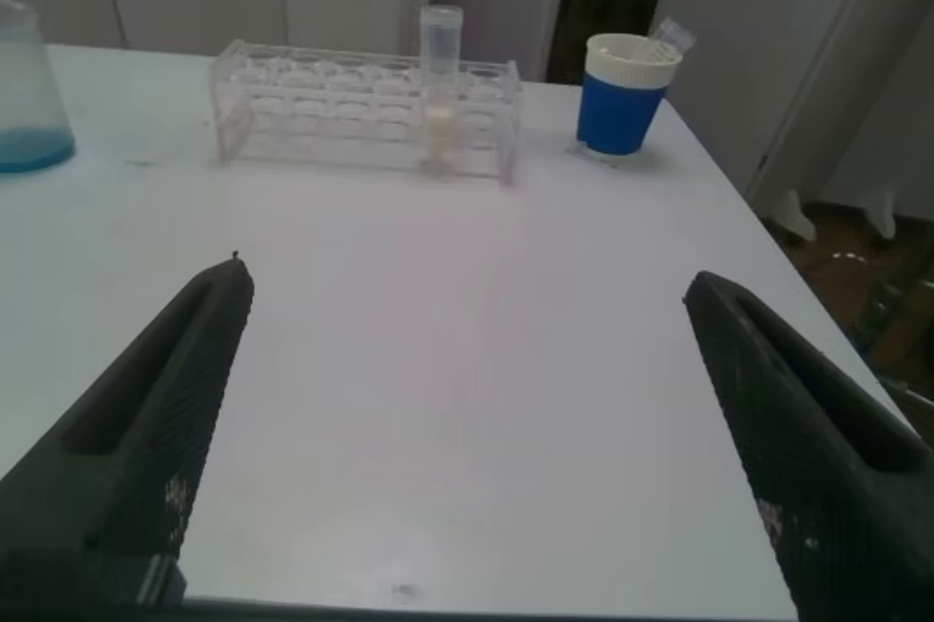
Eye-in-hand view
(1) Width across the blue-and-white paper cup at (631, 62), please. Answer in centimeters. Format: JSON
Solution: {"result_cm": 6}
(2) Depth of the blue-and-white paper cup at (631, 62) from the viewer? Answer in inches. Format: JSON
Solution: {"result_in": 18}
